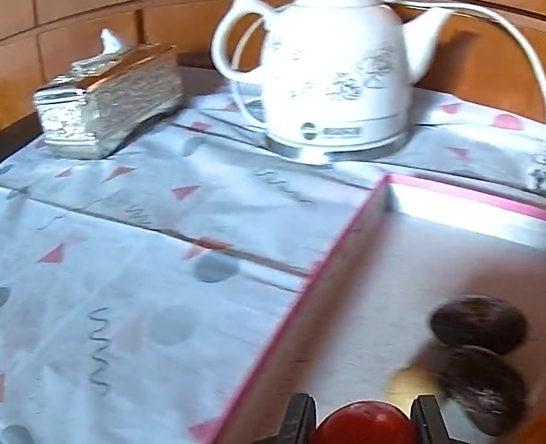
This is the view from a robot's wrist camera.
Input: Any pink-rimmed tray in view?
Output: yes
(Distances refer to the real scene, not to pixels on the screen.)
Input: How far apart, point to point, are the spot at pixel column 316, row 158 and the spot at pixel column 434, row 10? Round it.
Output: 19 centimeters
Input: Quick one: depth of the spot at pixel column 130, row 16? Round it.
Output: 66 centimeters
